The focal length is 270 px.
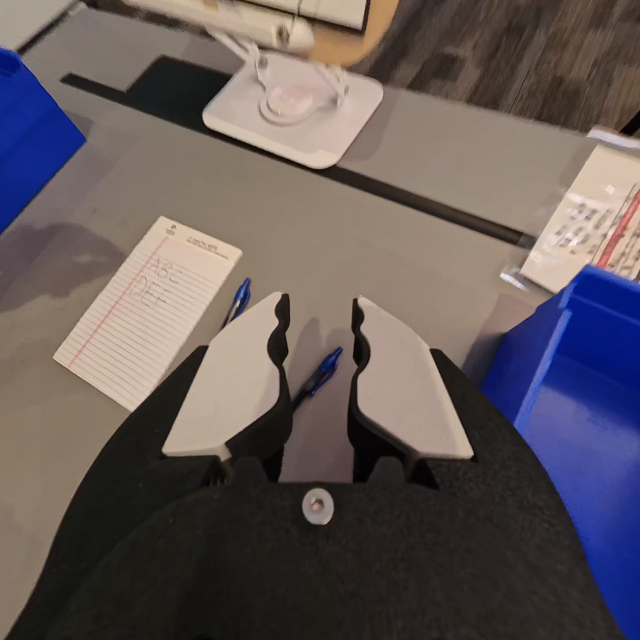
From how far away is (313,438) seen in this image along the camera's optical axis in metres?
0.247

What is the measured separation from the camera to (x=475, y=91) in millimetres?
1306

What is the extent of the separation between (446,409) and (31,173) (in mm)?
563

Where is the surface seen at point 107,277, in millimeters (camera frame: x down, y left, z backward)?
(-51, 257, -324)

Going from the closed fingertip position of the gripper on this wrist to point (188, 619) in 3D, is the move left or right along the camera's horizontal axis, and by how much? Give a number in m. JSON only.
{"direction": "left", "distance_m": 0.018}

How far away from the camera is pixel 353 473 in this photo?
0.234 meters

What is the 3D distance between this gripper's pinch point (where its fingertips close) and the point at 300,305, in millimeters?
147

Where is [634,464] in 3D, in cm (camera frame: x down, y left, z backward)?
(11.5, -24.9, -21.3)

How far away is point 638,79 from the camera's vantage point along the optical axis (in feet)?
4.003

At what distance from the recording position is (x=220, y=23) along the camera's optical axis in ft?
0.744

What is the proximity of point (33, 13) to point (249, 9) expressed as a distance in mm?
3007

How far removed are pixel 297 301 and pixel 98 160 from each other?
1.237 ft

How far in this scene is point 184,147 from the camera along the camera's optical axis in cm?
38.0

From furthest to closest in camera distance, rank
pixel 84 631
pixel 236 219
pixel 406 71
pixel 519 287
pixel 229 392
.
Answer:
1. pixel 406 71
2. pixel 236 219
3. pixel 519 287
4. pixel 229 392
5. pixel 84 631

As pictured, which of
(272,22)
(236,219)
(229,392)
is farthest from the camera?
(236,219)

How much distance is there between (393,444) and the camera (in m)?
0.064

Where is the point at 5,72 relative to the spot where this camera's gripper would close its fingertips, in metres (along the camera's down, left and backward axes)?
(-0.315, 0.414, -0.211)

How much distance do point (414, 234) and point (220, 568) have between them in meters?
0.315

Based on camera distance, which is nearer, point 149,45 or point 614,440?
point 614,440

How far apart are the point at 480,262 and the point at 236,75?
449mm

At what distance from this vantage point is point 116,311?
12.07 inches

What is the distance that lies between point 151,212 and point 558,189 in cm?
48.6

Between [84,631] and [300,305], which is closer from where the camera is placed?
[84,631]

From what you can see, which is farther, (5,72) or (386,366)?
(5,72)

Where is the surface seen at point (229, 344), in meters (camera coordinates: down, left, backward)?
(0.009, 0.031, -0.092)

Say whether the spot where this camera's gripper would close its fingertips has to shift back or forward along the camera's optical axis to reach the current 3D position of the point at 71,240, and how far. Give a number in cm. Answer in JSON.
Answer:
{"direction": "forward", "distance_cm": 20.6}

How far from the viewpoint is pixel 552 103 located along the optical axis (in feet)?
4.043
